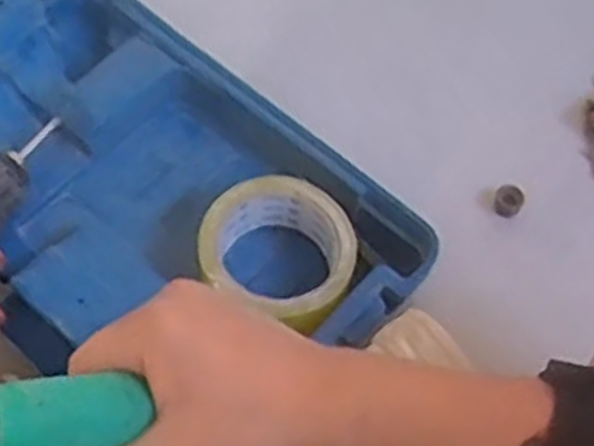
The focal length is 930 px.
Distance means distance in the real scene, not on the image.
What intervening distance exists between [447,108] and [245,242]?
0.19 metres

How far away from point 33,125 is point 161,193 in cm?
11.0

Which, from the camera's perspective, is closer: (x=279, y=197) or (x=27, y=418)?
(x=27, y=418)

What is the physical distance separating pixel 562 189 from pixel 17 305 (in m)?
0.40

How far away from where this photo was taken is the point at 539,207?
2.266 ft

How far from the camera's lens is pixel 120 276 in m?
0.61

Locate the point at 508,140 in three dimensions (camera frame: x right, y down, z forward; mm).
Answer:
(159, -62, 700)

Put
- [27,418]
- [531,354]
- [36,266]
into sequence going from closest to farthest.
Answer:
[27,418] < [36,266] < [531,354]

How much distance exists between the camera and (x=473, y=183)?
2.274 ft

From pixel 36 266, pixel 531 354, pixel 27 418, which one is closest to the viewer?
pixel 27 418

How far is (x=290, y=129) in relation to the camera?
0.65 meters

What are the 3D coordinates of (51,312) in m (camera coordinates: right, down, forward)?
(-0.154, 0.056, 0.588)

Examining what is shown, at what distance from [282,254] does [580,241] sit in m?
0.22

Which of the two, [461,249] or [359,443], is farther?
[461,249]

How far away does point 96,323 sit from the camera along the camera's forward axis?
586mm

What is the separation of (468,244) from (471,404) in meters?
0.35

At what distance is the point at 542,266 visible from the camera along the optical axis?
68.4 cm

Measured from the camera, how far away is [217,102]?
26.48 inches

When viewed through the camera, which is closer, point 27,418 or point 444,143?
point 27,418

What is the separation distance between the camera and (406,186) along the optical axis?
716 millimetres

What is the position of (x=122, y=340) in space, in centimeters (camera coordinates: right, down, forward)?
(-6.7, 4.5, 36.2)

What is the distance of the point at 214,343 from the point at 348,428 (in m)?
0.06

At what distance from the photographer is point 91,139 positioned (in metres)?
0.66
